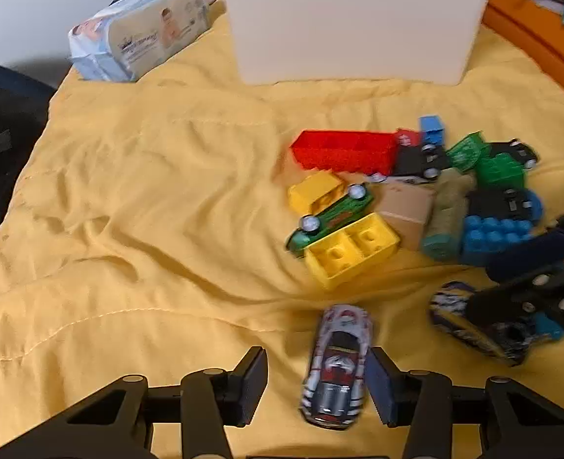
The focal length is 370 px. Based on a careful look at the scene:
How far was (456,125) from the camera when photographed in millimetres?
298

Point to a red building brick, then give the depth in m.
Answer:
(345, 152), 0.244 m

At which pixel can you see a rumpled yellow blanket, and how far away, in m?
[129,199], 0.269 m

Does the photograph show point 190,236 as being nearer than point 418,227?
No

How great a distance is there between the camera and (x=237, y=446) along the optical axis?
0.159 m

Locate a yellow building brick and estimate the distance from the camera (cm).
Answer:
[350,250], 20.8 cm

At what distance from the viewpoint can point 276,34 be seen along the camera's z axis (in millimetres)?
313

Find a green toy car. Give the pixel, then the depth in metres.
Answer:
(331, 218), 0.214 metres

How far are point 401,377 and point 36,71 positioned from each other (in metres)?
1.093

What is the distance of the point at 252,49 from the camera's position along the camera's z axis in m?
0.328

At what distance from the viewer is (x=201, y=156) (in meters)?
0.289

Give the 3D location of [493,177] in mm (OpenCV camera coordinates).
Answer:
(148, -41, 228)

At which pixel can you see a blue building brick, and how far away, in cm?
(495, 238), 19.4 cm

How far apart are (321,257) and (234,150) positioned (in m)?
0.128

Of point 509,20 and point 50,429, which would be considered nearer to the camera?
point 50,429

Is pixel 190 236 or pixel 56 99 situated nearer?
pixel 190 236

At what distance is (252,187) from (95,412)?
20.4 cm

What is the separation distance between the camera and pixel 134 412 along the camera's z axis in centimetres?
7.4

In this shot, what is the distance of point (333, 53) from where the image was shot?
1.081ft

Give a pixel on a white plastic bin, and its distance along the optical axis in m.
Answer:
[350,17], 0.293 m

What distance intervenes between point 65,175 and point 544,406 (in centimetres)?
36.5

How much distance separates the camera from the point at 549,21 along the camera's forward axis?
0.336 m

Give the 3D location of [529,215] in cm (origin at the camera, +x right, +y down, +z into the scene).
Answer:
(16.4, -1.4, 20.5)
